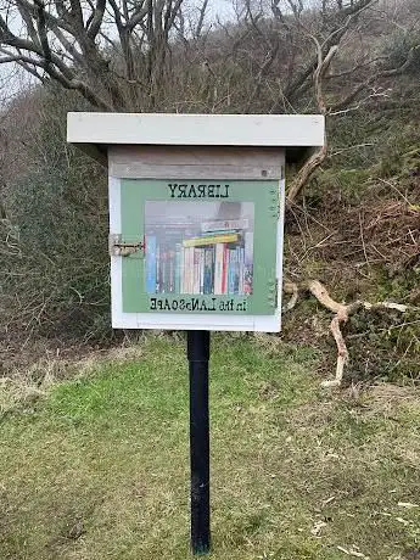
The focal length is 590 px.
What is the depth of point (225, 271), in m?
2.160
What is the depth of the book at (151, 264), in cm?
217.4
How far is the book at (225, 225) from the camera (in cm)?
213.3
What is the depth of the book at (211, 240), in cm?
214.1
